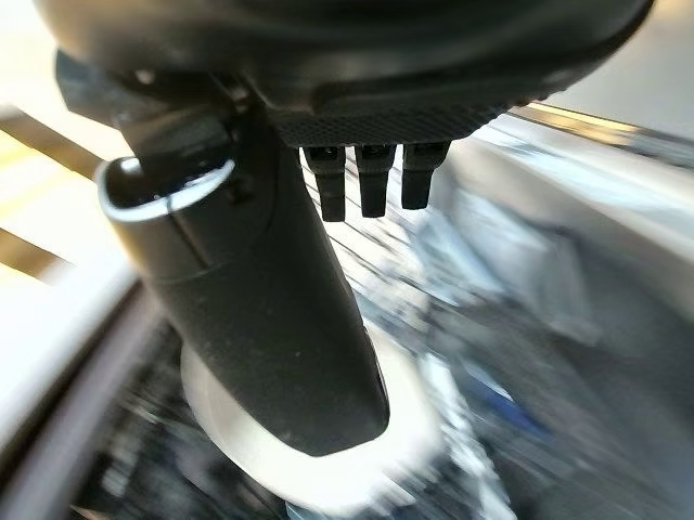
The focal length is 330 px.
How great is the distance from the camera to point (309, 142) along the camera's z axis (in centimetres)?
7.4

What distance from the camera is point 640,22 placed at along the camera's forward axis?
1.93 inches

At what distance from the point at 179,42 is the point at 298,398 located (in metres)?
0.10

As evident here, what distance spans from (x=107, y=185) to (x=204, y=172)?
0.02 m

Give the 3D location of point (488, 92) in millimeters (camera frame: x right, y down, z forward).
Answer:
(25, -32, 59)

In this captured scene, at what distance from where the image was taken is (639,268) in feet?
0.76

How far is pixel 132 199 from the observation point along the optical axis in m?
0.06

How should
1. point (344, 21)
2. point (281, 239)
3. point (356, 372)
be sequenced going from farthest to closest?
point (356, 372) > point (281, 239) > point (344, 21)

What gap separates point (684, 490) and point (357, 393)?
25.1 centimetres

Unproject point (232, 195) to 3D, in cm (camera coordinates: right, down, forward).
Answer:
(-2.2, -1.4, 6.3)

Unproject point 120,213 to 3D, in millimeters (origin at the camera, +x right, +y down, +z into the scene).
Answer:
(-43, -11, 63)

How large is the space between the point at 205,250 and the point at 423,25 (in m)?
0.05

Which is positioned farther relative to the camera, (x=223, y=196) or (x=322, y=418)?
(x=322, y=418)

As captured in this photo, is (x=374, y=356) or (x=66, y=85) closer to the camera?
(x=66, y=85)

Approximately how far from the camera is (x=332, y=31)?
4.7cm

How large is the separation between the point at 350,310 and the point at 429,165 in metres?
0.06

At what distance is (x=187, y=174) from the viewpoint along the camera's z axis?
2.40 inches

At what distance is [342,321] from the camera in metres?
0.10

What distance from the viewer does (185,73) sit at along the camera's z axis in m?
0.05

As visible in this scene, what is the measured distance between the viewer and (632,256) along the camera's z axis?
23.3 centimetres

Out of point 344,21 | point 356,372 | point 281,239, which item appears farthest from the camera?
point 356,372

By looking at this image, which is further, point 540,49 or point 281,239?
point 281,239
